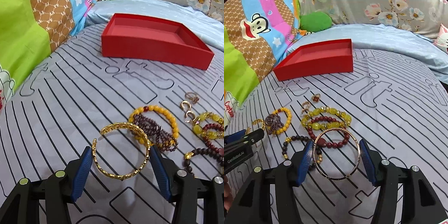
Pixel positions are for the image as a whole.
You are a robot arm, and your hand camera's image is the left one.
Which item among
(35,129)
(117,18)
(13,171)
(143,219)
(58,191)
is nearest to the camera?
(58,191)

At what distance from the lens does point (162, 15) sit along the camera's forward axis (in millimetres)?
424

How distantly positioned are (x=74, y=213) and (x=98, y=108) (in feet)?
0.43

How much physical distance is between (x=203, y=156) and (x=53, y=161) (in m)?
0.18

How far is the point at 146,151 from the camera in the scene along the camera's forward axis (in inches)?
5.07

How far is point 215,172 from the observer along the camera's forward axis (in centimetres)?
11.6

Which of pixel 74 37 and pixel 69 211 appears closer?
pixel 69 211

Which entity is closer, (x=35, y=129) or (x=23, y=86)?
(x=35, y=129)

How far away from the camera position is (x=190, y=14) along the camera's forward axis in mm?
621

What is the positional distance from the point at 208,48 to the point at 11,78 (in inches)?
17.06

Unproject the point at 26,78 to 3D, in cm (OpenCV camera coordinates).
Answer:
(-17.8, -7.0, 22.6)

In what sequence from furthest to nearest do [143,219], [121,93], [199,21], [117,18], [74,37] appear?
[199,21] → [117,18] → [74,37] → [121,93] → [143,219]

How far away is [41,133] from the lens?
0.504ft

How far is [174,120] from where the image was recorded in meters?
0.16

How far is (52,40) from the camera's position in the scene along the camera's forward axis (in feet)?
0.91

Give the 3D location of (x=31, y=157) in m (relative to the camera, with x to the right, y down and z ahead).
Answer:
(-0.100, 0.055, 0.134)

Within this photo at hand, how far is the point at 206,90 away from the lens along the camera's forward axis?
19.8 cm

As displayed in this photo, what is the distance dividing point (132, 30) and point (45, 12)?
266 mm

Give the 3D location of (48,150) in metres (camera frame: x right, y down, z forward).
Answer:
(-0.077, 0.045, 0.141)

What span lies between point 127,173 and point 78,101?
0.12 meters

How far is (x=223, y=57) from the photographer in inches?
11.89

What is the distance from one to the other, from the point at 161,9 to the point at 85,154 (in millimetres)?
786

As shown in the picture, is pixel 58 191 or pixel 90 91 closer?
pixel 58 191
